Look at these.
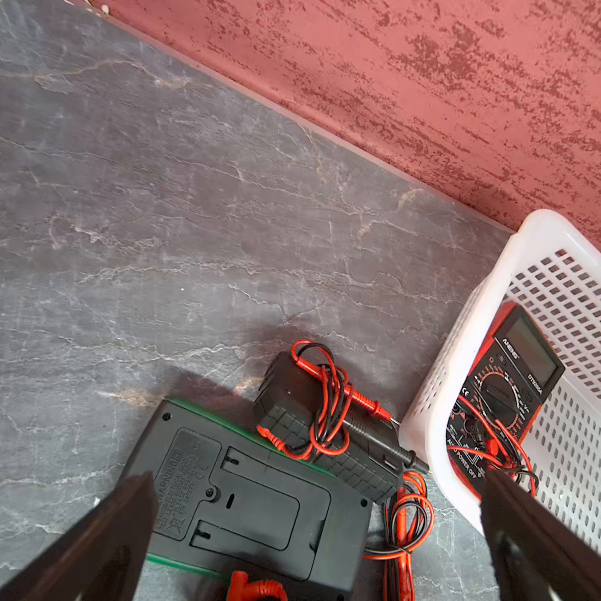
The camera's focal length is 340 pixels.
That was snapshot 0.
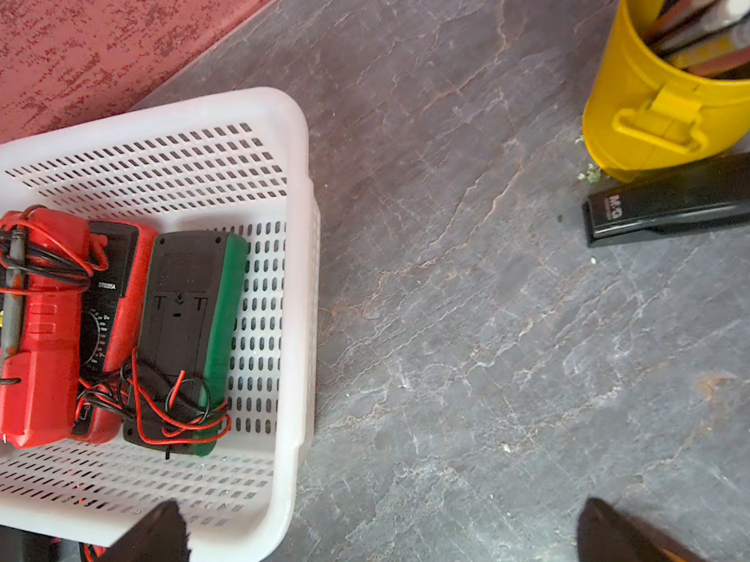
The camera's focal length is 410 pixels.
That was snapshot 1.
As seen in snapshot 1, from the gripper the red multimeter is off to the left.
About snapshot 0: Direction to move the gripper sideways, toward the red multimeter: right.
